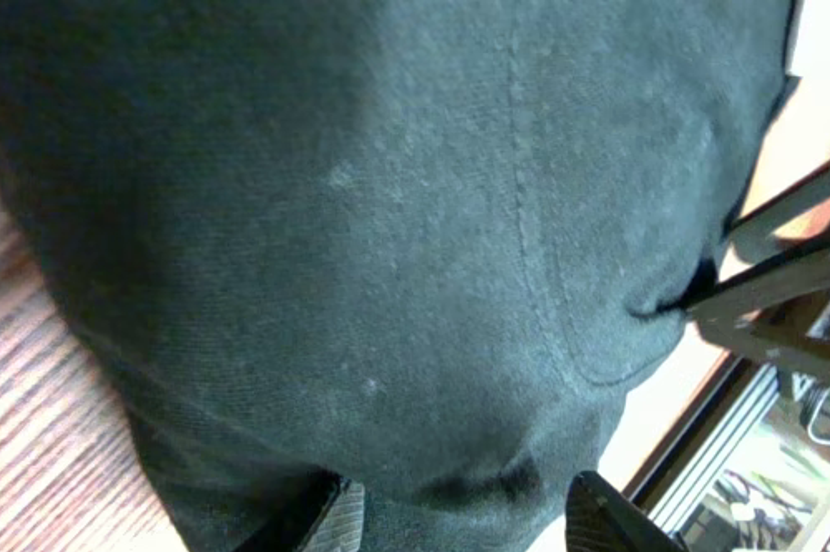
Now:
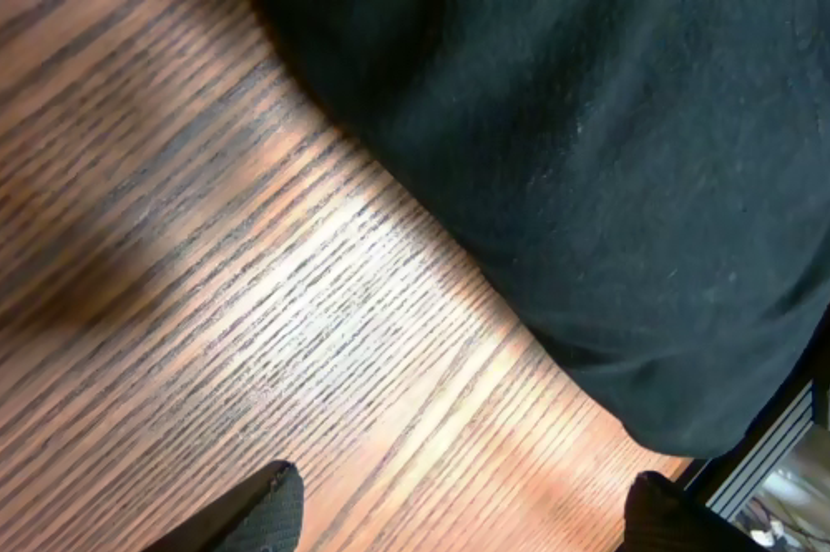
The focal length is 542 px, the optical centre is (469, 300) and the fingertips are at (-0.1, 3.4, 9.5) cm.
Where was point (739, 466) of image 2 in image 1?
[703, 446]
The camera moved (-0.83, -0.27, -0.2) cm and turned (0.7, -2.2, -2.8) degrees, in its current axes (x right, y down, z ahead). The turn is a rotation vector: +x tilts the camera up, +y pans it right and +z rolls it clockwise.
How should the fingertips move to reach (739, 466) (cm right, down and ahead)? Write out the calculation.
In image 1: (703, 446)
Lens distortion: small, but the point shifts too little to triangulate reliably
Depth ≈ 30.5 cm
Right of the camera ≈ 15.4 cm
Down from the camera ≈ 9.5 cm
From the fingertips = (right, down, depth) − fingertips = (15.4, 9.5, 30.5) − (-0.1, 3.4, 9.5) = (15.5, 6.1, 21.0) cm
Between the fingers? no
